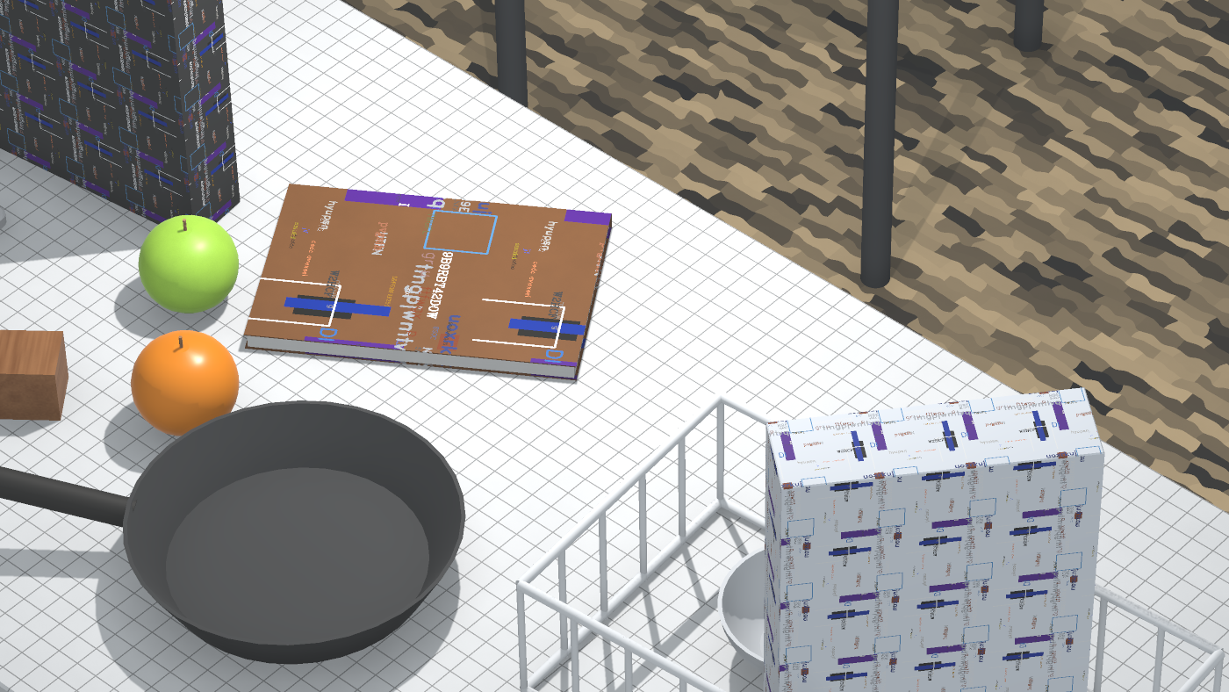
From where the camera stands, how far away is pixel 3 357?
362.7 cm

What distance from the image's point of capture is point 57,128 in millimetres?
3802

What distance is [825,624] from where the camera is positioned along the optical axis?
3.243 m

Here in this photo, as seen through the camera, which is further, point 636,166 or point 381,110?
point 636,166

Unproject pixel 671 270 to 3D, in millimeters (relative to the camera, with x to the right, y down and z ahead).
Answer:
(43, -57, 3753)

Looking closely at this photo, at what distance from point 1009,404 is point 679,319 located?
55.3 centimetres

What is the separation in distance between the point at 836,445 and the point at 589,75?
5.971 feet

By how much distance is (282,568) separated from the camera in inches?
138.90

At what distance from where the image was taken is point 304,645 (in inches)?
134.79

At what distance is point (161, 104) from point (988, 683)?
2.661 feet

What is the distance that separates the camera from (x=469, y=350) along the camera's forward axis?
3.672 meters

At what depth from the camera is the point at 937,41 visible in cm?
499.0

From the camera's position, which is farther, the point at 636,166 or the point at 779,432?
the point at 636,166

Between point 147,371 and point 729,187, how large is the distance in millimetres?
1332

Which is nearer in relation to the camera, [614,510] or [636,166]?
[614,510]

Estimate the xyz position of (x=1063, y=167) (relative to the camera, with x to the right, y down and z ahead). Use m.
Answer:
(0.435, -0.173, 4.851)

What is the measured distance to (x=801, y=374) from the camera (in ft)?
12.039
